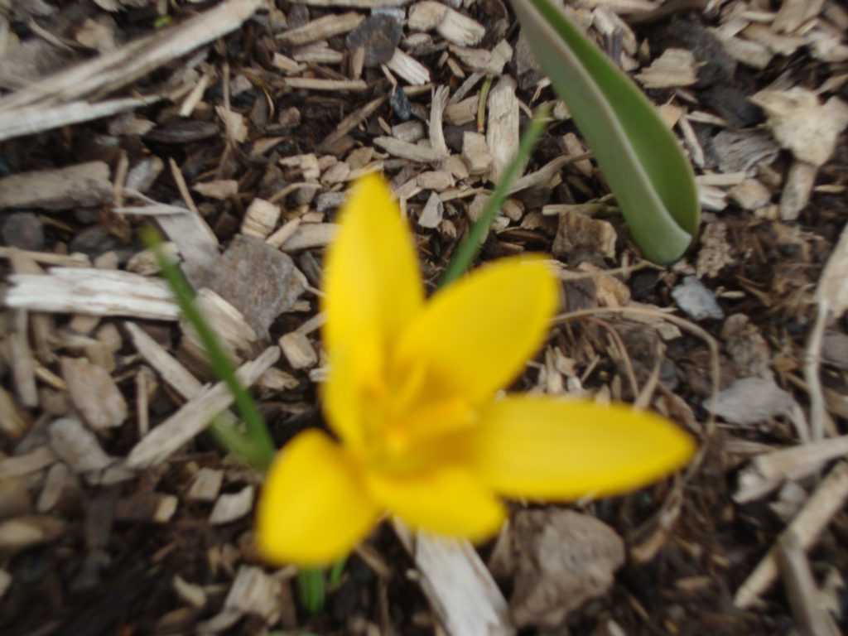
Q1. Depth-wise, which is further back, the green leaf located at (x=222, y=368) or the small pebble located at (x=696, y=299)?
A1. The small pebble

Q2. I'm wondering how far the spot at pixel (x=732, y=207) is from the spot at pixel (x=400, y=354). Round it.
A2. 11 centimetres

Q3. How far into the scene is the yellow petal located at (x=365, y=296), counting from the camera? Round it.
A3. 14 centimetres

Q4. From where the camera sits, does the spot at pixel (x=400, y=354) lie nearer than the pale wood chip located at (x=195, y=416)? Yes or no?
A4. Yes

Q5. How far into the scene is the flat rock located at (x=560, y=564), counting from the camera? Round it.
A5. 16 centimetres

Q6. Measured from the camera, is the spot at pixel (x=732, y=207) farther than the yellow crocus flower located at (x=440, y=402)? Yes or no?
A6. Yes

